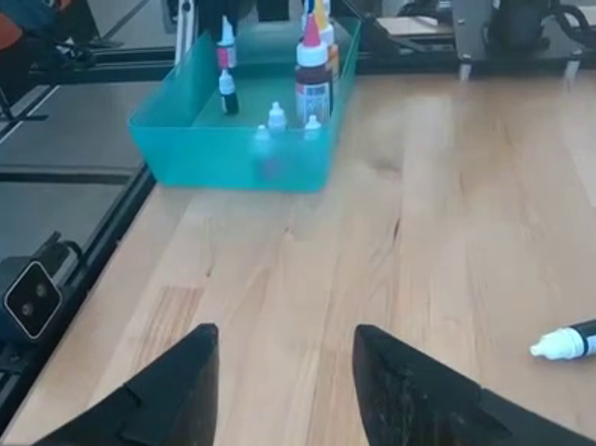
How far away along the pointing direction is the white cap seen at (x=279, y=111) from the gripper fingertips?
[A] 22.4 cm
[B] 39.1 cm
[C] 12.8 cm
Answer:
[B]
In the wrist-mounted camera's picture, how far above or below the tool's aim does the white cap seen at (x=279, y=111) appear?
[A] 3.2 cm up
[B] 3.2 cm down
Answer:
[A]
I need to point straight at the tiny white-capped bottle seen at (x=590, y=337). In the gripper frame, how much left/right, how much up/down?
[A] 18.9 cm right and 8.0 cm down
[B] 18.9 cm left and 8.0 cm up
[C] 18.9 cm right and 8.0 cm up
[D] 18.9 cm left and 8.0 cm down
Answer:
[A]
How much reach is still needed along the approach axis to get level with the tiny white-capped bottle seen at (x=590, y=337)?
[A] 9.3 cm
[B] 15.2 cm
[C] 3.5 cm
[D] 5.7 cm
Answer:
[B]
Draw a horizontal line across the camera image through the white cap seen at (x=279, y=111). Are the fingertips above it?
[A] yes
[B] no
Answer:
[B]
